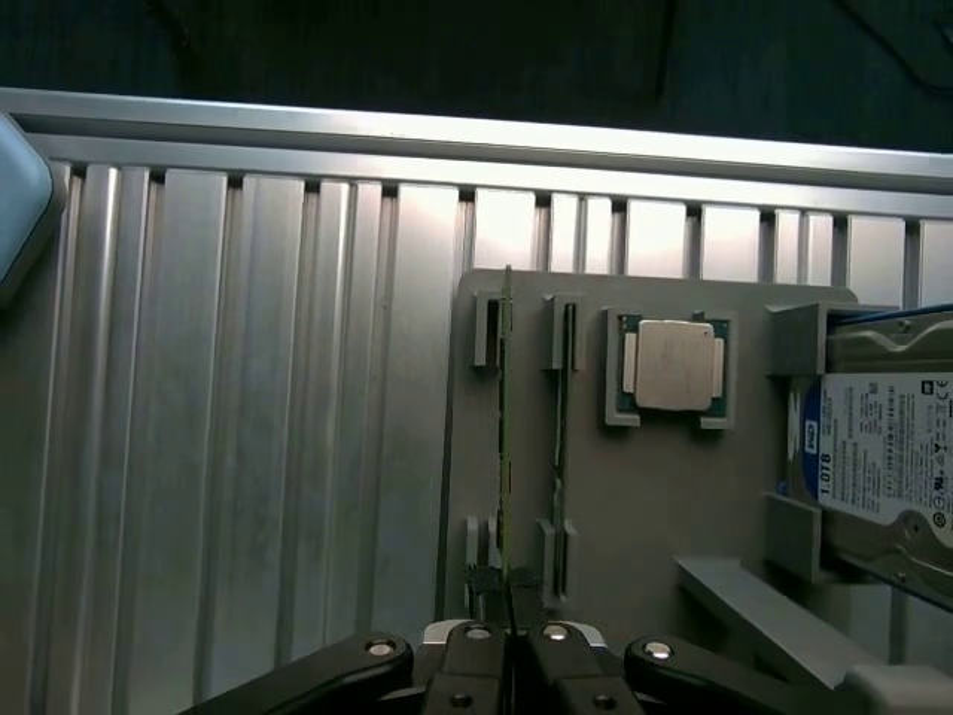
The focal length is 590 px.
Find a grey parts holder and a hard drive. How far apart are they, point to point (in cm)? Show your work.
Grey parts holder: at (663, 490), depth ≈ 29.4 cm
Hard drive: at (868, 455), depth ≈ 23.4 cm
Difference across the image ≈ 7.0 cm
Depth difference = 29.4 - 23.4 = 6.0 cm
Distance = √(difference across the image² + depth difference²) = √(7.0² + 6.0²) = 9.2 cm
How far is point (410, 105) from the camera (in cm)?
116.3
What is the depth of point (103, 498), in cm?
29.2
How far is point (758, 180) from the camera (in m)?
0.317
